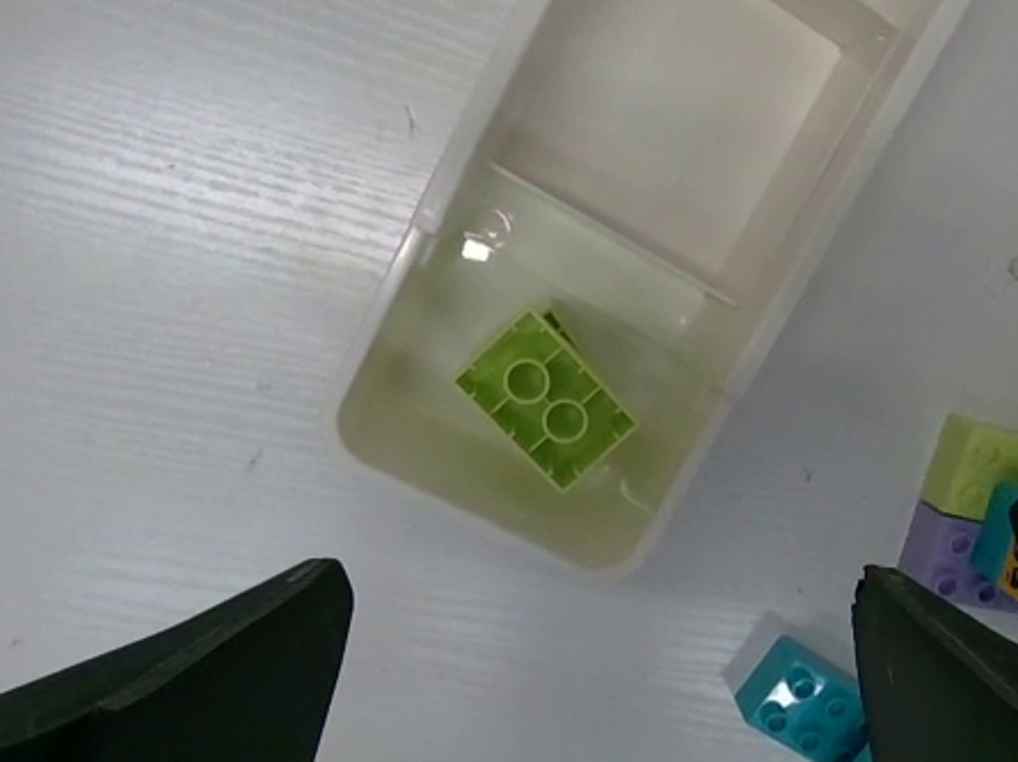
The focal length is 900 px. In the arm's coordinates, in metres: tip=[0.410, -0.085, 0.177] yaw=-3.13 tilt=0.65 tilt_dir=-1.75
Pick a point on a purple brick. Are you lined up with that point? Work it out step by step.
Purple brick: pixel (939, 543)
Spot straight below the gripper: (545, 443)
Offset right in the picture ≈ 0.141 m
Offset up in the picture ≈ -0.045 m
Picture right, in the arm's axes = (cos(yaw), sin(yaw)) = (cos(-3.13), sin(-3.13)) = (-1.000, -0.012)
Picture up, in the arm's axes = (-sin(yaw), cos(yaw)) = (0.012, -1.000)
Move = offset right · picture right + offset up · picture up = 0.141 · (-1.000, -0.012) + (-0.045) · (0.012, -1.000) = (-0.142, 0.043) m
Goal = tip + move = (0.410, -0.085) + (-0.142, 0.043) = (0.268, -0.042) m
Distance to move = √((-0.142)² + 0.043²) = 0.148 m
Lined up (within 0.02 m)? 0.148 ≥ 0.02, so no
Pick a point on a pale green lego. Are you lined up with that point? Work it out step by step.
Pale green lego: pixel (527, 378)
Spot straight below the gripper: (545, 443)
Offset right in the picture ≈ -0.005 m
Offset up in the picture ≈ 0.019 m
Picture right, in the arm's axes = (cos(yaw), sin(yaw)) = (cos(-3.13), sin(-3.13)) = (-1.000, -0.012)
Picture up, in the arm's axes = (-sin(yaw), cos(yaw)) = (0.012, -1.000)
Move = offset right · picture right + offset up · picture up = -0.005 · (-1.000, -0.012) + 0.019 · (0.012, -1.000) = (0.005, -0.019) m
Goal = tip + move = (0.410, -0.085) + (0.005, -0.019) = (0.415, -0.104) m
Distance to move = √(0.005² + (-0.019)²) = 0.01965 m
Lined up (within 0.02 m)? 0.01965 < 0.02, so yes
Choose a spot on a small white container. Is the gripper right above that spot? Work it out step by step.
Small white container: pixel (692, 99)
Spot straight below the gripper: (545, 443)
Offset right in the picture ≈ 0.049 m
Offset up in the picture ≈ 0.101 m
Picture right, in the arm's axes = (cos(yaw), sin(yaw)) = (cos(-3.13), sin(-3.13)) = (-1.000, -0.012)
Picture up, in the arm's axes = (-sin(yaw), cos(yaw)) = (0.012, -1.000)
Move = offset right · picture right + offset up · picture up = 0.049 · (-1.000, -0.012) + 0.101 · (0.012, -1.000) = (-0.048, -0.102) m
Goal = tip + move = (0.410, -0.085) + (-0.048, -0.102) = (0.362, -0.187) m
Distance to move = √((-0.048)² + (-0.102)²) = 0.113 m
Lined up (within 0.02 m)? 0.113 ≥ 0.02, so no
